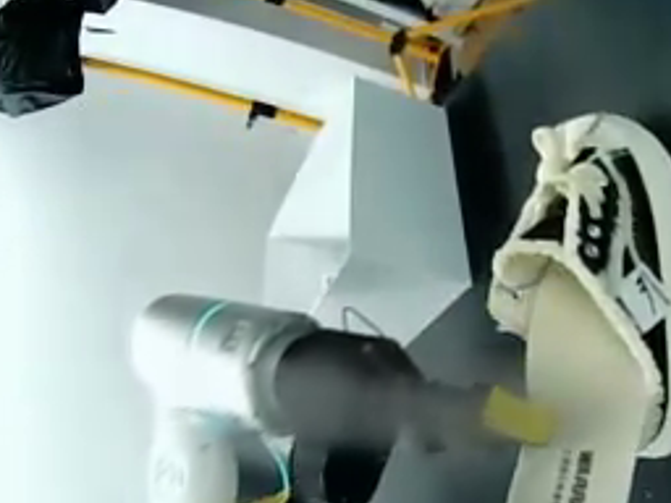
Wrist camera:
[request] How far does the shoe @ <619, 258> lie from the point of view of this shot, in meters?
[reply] 0.298
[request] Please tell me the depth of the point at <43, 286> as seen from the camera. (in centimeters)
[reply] 161.7
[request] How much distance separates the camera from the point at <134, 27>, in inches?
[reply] 81.3
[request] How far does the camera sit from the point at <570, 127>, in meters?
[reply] 0.385
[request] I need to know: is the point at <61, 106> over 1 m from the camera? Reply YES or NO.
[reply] YES
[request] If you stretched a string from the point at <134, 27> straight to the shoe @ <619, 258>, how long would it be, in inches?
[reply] 88.6
